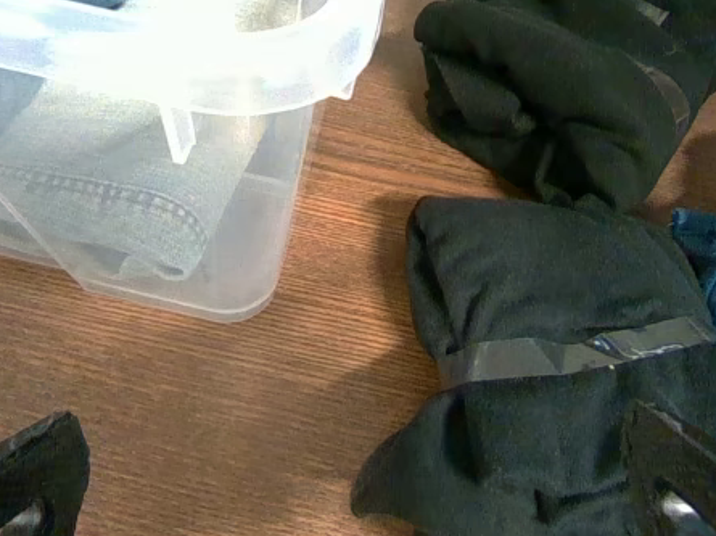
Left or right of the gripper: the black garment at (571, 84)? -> right
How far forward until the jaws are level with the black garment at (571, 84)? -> 15.4 cm
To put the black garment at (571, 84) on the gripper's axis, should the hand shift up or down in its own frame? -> up
